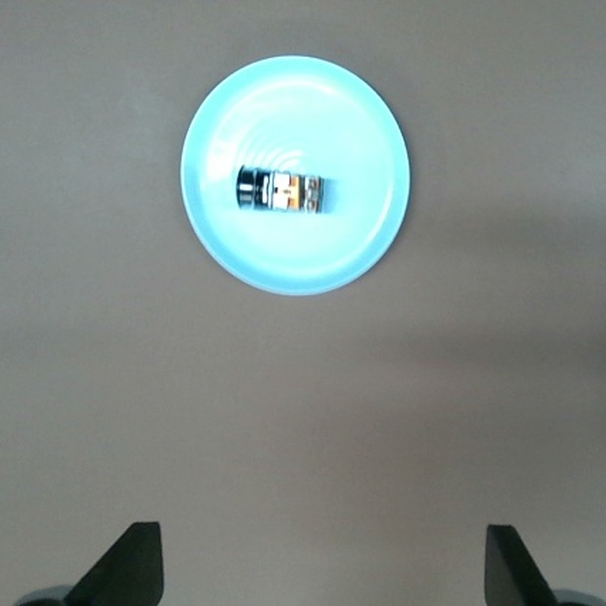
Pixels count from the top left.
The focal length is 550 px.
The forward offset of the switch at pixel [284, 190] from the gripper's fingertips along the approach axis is 0.276 m.
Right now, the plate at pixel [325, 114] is 0.373 m from the gripper tips.
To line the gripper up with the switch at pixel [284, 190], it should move 0.047 m left and 0.159 m up.
